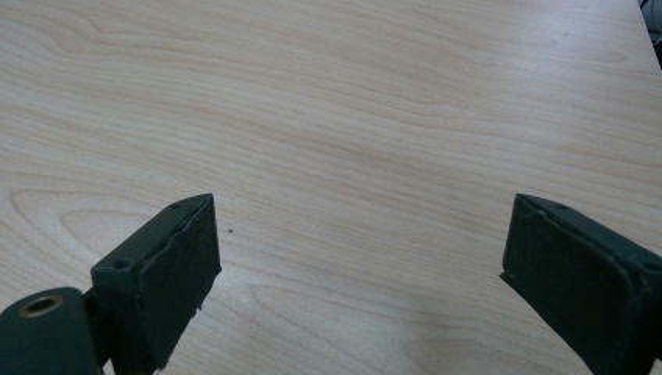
Would you say the spot at pixel (341,21) sits under 40 cm away from the camera?
A) Yes
B) No
A
From the camera, how far is the spot at pixel (305,97)?
A) 18.9 cm
B) 10.7 cm
A
am i right that the spot at pixel (495,146) is further from camera than the spot at pixel (64,192)
A) No
B) Yes
B
Is distance camera to the spot at pixel (97,111) smaller than 10 cm?
A) No
B) Yes
A
what is the distance from camera to the spot at pixel (216,35) minus the distance to the spot at pixel (264,286)
A) 17.1 cm
B) 9.4 cm
C) 31.4 cm
D) 57.4 cm
B
Judging from the image, how far is the spot at pixel (64,192) from the spot at pixel (264,286)?
A) 14.5 cm
B) 7.1 cm
C) 10.2 cm
C
